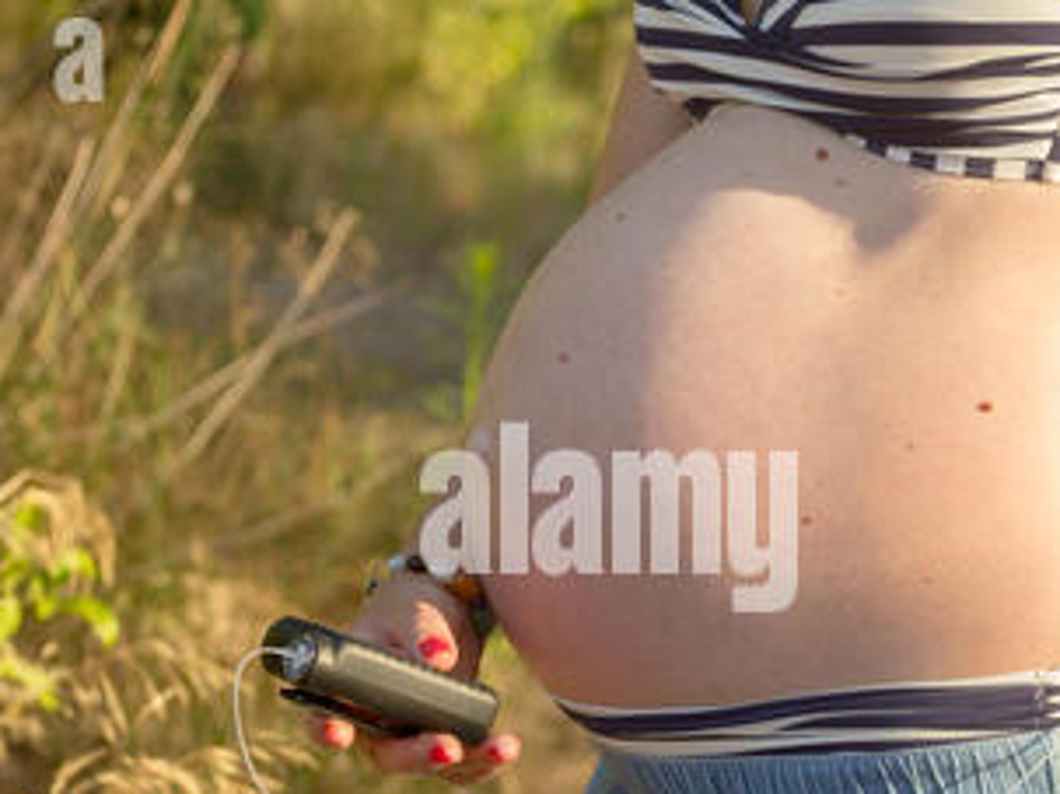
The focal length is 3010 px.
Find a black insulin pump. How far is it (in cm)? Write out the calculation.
Pixel: (376, 683)
Edge pixels: (267, 648), (491, 722)
Span in the image = √((491 - 267)² + (722 - 648)²) = 236 px
True span ≈ 9.3 cm
Distance = focal length × true span / span in the image = 3010 × 9.3 / 236 = 118.6 cm
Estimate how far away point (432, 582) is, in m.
1.261
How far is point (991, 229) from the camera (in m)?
1.144
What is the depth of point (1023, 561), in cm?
114.2
